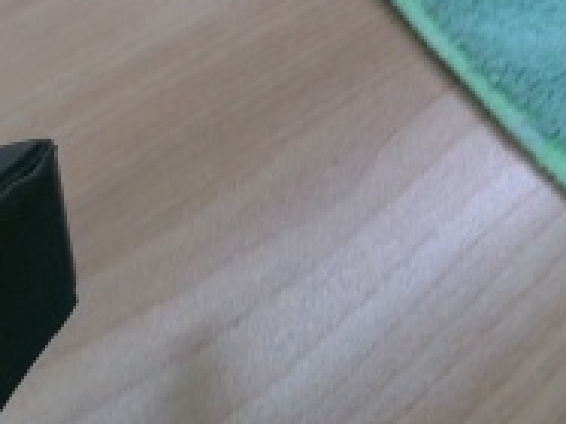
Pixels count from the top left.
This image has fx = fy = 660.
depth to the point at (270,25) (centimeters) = 15.9
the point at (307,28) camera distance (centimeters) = 15.8
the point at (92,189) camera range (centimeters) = 14.7
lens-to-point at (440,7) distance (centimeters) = 15.5
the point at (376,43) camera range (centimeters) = 15.3
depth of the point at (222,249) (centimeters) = 13.8
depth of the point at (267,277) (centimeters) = 13.4
